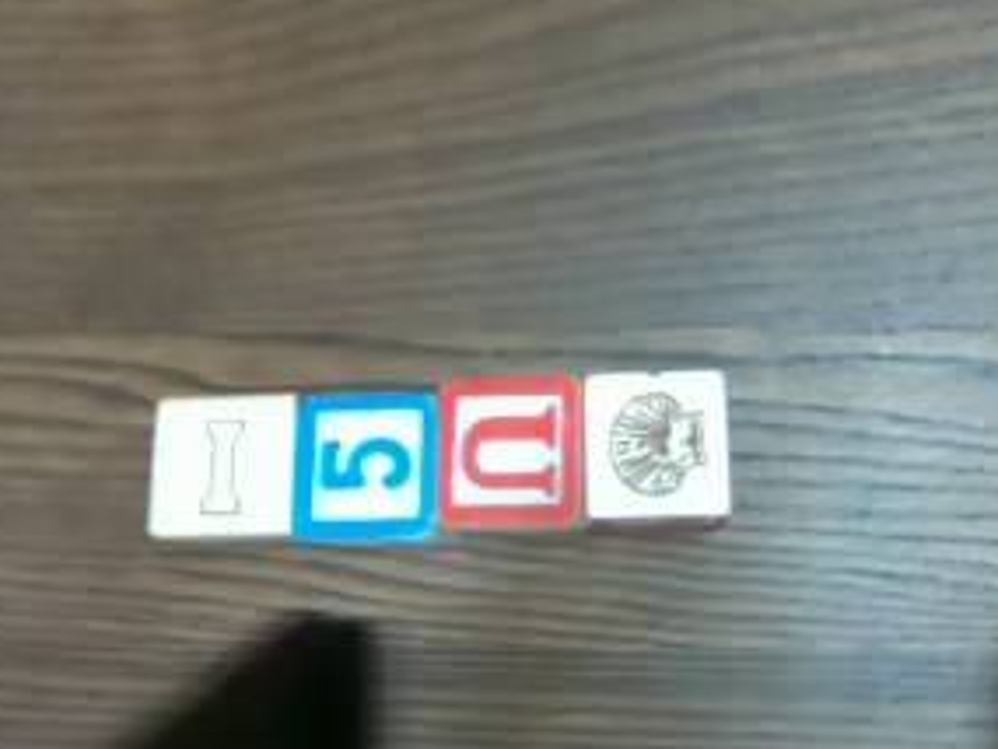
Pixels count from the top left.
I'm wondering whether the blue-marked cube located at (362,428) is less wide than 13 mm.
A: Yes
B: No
B
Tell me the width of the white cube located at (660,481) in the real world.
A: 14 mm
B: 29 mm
B
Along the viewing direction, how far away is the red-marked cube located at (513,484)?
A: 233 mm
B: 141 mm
A
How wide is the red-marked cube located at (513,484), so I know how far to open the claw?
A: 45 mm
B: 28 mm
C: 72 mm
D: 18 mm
B
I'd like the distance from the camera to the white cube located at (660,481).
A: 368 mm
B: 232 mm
B
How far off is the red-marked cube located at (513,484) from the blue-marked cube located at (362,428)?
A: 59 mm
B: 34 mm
B
